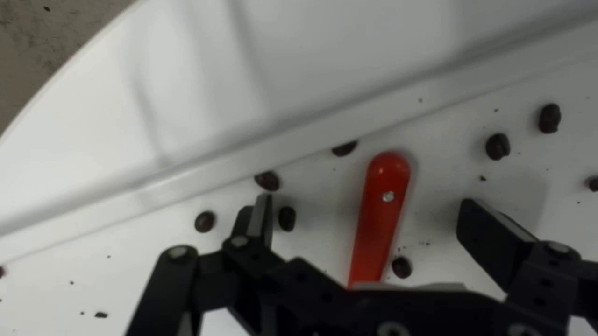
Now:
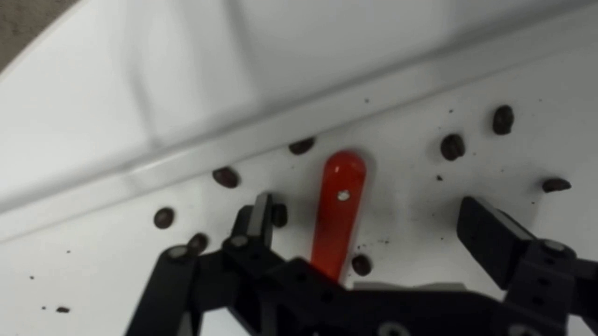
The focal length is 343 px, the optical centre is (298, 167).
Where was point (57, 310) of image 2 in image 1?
[95, 315]
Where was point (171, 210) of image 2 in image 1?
[211, 214]
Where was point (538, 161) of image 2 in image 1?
[584, 159]
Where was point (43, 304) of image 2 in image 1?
[81, 309]
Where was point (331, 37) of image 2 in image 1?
[378, 38]
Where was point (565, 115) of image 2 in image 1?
out of view
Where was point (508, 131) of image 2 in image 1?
[555, 130]
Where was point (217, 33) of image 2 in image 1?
[264, 37]
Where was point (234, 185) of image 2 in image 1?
[276, 188]
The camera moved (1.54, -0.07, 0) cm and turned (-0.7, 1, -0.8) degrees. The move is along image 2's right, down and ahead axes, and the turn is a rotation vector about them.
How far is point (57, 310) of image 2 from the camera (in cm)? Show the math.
Match in image 1: (95, 315)
Lens distortion: small
With the camera's turn undone = (95, 315) rotated by (0.7, -1, 0.8) degrees = (86, 309)
Shift in x = 86 − 57 = 29 px
Pixels from centre = 86 − 298 = -212 px
Depth = (focal length × move right − pixels from centre × move ahead) / shift = (343 × 1.54 − (-212) × 0) / 29 = (528.22 − 0) / 29 = 528.22 / 29 = 18.2 cm
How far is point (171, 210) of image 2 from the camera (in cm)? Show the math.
Match in image 1: (211, 214)
Lens distortion: small
With the camera's turn undone = (211, 214) rotated by (0.7, -1, 0.8) degrees = (204, 209)
Shift in x = 204 − 171 = 33 px
Pixels from centre = 204 − 298 = -94 px
Depth = (focal length × move right − pixels from centre × move ahead) / shift = (343 × 1.54 − (-94) × 0) / 33 = (528.22 − 0) / 33 = 528.22 / 33 = 16.0 cm
